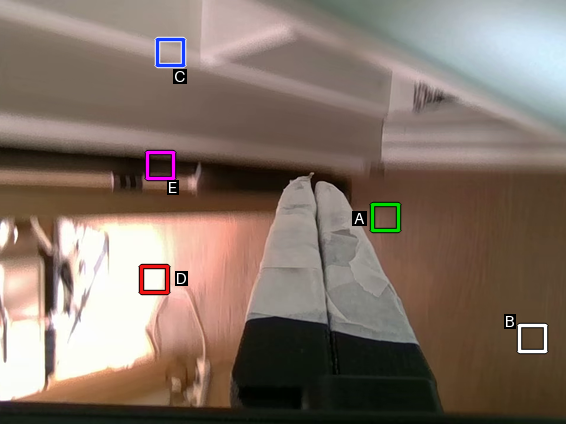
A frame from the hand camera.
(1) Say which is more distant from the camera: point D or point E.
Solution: point D
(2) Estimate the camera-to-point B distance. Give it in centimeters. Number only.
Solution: 70.5
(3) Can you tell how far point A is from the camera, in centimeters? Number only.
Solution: 93.6
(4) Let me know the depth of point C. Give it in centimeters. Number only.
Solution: 52.2
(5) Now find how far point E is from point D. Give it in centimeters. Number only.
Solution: 141.9
